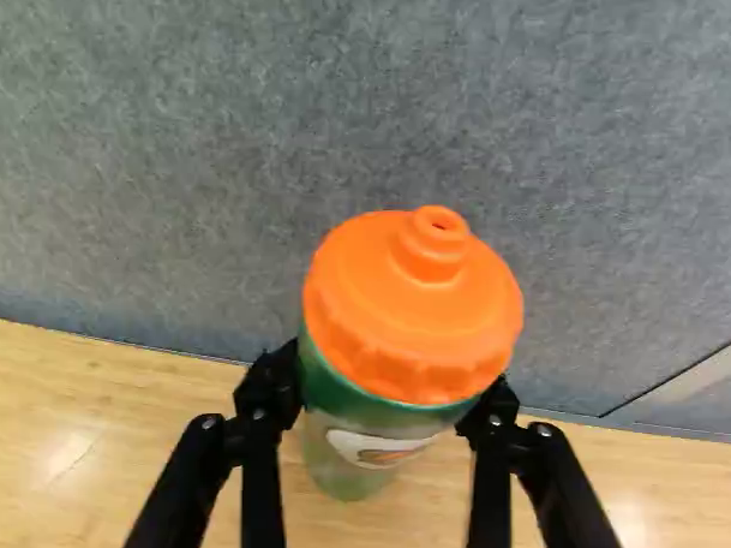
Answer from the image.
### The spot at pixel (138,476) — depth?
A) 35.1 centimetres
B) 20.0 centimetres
B)

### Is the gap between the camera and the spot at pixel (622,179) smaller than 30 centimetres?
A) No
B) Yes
B)

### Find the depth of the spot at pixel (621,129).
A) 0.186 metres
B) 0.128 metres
B)

